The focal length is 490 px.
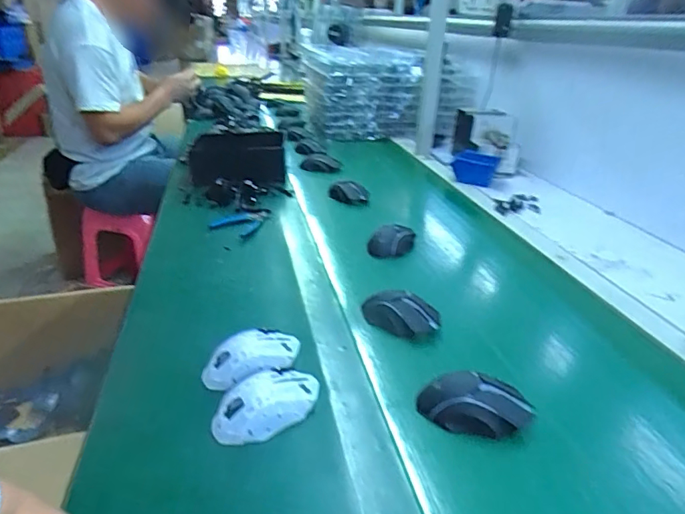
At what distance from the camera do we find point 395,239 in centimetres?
85.0

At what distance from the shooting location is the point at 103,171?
1.610 metres

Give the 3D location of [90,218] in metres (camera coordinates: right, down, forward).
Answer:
(-0.867, -0.132, 1.676)

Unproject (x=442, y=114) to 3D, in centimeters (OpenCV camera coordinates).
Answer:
(34.5, -49.1, 168.0)

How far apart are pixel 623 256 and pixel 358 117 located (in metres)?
0.977

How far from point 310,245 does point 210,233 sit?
188 millimetres

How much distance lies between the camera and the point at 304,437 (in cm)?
49.2

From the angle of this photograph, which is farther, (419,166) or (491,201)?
(419,166)

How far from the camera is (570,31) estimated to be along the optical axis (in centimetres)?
134.6

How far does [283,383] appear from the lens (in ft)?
1.690

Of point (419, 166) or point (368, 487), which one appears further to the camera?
point (419, 166)

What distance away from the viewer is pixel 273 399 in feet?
1.619

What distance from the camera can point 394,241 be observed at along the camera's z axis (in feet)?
2.785

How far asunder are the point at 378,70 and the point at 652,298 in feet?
3.635

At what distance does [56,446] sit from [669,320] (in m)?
0.836

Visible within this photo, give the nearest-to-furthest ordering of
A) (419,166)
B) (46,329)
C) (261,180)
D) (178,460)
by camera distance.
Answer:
(178,460), (46,329), (261,180), (419,166)

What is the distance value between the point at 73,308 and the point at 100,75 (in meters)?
0.879

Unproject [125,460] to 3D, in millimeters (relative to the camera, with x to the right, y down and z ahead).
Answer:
(-206, 193, 461)

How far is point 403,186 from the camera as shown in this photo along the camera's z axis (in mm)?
1299

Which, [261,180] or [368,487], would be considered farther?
[261,180]

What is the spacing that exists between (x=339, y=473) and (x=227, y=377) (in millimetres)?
170

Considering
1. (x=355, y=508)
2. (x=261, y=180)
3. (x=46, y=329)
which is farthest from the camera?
(x=261, y=180)

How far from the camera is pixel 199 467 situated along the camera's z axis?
1.490 feet
